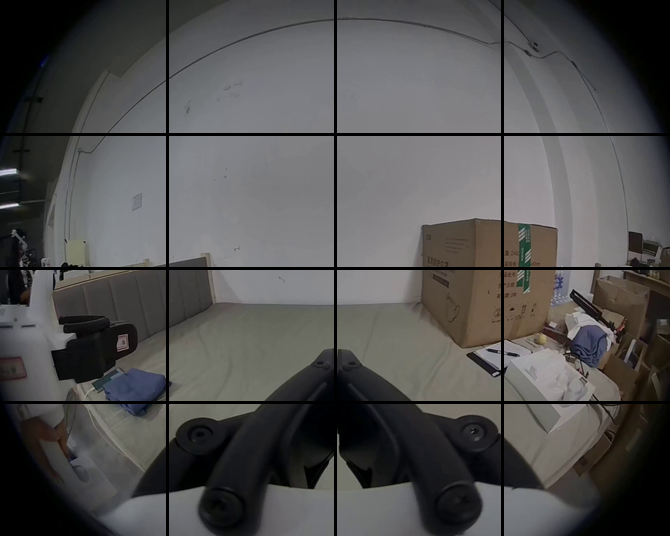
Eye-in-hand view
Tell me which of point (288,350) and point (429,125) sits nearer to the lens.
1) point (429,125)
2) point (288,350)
2
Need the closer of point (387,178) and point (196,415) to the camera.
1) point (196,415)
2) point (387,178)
1
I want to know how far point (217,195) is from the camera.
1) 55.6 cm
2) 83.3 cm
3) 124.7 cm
3
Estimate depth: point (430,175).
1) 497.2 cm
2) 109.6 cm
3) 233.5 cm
2
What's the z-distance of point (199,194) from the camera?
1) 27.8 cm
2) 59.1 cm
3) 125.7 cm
3
